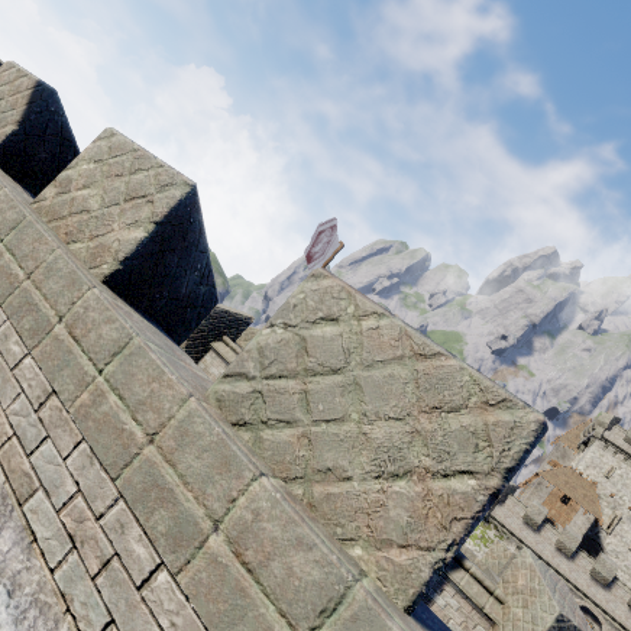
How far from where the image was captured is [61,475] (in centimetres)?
229

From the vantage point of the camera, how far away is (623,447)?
59499 millimetres

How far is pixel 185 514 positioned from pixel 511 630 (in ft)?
32.8

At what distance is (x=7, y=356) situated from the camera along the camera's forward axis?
2687 mm

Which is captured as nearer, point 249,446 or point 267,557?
point 267,557

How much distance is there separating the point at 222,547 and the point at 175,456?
44cm

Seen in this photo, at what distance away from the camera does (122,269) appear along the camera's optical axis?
10.3ft

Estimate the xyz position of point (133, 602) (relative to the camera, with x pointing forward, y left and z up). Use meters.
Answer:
(1.98, 0.77, -1.19)

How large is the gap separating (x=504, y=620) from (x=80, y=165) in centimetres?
1089

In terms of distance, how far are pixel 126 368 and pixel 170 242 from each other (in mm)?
1248

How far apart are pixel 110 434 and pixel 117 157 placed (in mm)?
2373

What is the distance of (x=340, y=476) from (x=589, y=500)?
6546cm

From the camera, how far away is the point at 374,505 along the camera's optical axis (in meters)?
2.16

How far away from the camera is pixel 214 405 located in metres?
2.52

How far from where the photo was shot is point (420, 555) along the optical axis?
2.05m

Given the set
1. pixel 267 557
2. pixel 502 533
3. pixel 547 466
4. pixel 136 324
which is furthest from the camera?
pixel 547 466

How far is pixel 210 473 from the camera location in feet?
6.87

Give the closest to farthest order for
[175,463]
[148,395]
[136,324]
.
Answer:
[175,463], [148,395], [136,324]

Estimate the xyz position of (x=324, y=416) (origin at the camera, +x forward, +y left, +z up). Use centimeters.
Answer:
(235, -3, -48)

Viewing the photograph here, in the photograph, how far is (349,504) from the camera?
2182 mm

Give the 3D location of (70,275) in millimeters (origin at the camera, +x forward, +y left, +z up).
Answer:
(2798, 1582, 255)

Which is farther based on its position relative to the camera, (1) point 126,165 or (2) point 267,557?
(1) point 126,165

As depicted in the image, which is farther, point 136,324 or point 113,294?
point 113,294
